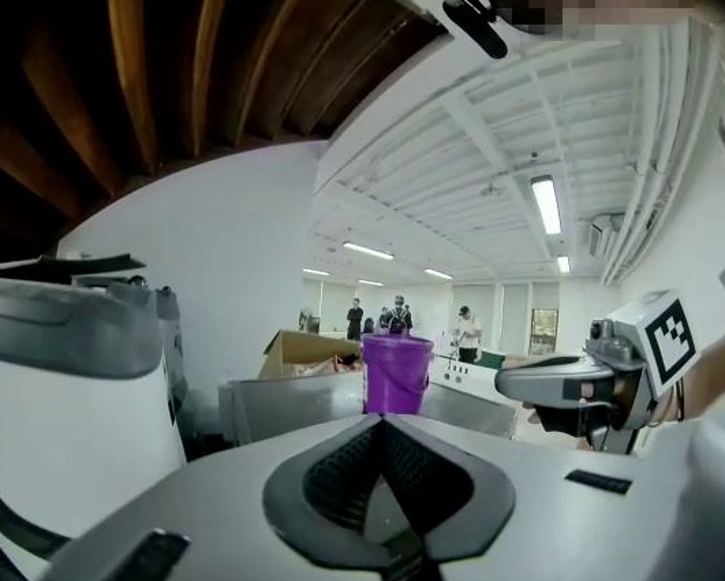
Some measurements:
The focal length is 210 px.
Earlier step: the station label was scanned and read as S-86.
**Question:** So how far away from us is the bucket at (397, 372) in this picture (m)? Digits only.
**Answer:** 0.38

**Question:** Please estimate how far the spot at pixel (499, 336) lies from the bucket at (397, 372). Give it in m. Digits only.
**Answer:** 6.28

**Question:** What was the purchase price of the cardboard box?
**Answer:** The photo cannot show that.

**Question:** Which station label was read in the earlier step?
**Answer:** S-86

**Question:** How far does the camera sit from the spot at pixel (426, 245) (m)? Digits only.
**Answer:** 4.04

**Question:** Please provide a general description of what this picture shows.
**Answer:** The picture shows a wide-angle view over a gripper towards a purple container and an open cardboard box, with several people standing in the background of a bright white room.

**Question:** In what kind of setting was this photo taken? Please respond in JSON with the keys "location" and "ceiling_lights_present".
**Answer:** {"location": "indoor room", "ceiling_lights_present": true}

